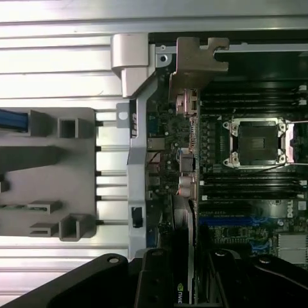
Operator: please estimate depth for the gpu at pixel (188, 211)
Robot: That's 14.0 cm.
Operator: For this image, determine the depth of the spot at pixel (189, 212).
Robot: It's roughly 13.9 cm from the lens.
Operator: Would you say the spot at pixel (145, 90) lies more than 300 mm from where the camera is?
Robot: Nope.
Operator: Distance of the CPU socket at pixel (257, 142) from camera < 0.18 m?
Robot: Nope.
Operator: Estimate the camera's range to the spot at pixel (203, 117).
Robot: 37.2 cm or so.
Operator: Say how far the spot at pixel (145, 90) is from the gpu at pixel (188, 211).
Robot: 14.4 cm
